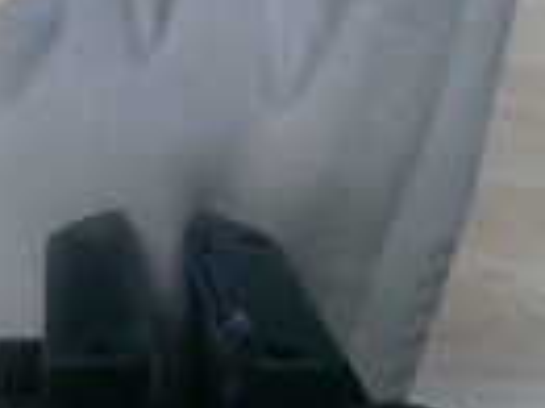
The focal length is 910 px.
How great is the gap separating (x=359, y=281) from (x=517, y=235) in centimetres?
9.3

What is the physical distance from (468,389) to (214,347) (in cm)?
12.0

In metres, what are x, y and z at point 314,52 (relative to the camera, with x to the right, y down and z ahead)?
(0.005, -0.022, 0.137)

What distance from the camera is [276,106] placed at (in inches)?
5.10

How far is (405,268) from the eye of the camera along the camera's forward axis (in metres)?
0.14

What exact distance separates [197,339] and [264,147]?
0.04 metres

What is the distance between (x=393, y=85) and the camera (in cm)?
13.2

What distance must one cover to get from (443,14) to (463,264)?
89mm

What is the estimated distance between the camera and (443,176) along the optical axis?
137mm

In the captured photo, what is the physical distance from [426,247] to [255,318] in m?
0.06

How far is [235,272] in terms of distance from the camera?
0.09m

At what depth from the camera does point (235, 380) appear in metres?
0.08

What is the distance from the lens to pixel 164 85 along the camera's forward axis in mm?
133

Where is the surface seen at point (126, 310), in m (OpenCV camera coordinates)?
(-0.014, 0.010, 0.085)

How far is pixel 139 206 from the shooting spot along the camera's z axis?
12.2cm

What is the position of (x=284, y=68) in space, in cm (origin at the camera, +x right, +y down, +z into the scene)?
(0.1, -1.9, 13.4)

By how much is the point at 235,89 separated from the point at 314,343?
58 mm

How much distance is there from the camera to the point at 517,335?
8.02 inches
